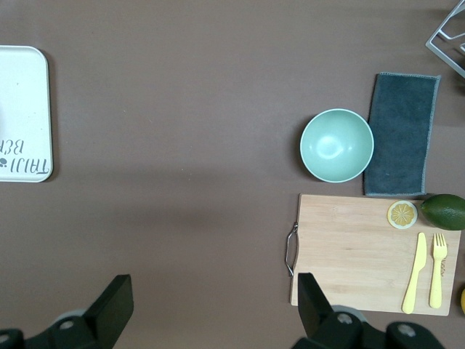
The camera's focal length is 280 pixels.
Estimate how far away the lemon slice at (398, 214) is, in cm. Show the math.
True size ≈ 5.9 cm
Edge pixels: (387, 214), (417, 214)
Size in the image = 417 − 387 = 30 px
Distance = focal length × true size / size in the image = 280 × 5.9 / 30 = 55.1 cm
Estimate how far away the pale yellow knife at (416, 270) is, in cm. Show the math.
True size ≈ 16.7 cm
Edge pixels: (407, 313), (424, 235)
Size in the image = √((424 − 407)² + (313 − 235)²) = 80 px
Distance = focal length × true size / size in the image = 280 × 16.7 / 80 = 58.5 cm
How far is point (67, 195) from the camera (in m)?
0.577
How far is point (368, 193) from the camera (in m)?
0.557
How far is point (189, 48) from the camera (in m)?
0.541
